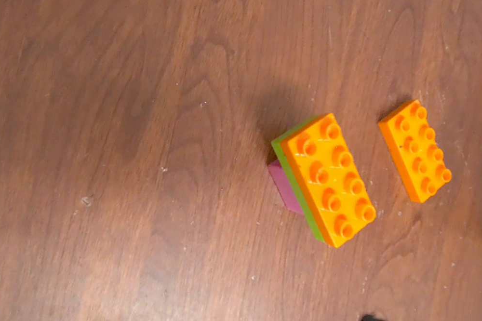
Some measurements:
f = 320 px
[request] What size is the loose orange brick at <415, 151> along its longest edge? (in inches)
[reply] 2.5 in, roughly.
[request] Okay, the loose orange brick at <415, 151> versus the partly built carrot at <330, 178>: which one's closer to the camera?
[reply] The partly built carrot.
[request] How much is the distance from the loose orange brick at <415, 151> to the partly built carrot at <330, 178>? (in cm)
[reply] approx 9.4 cm
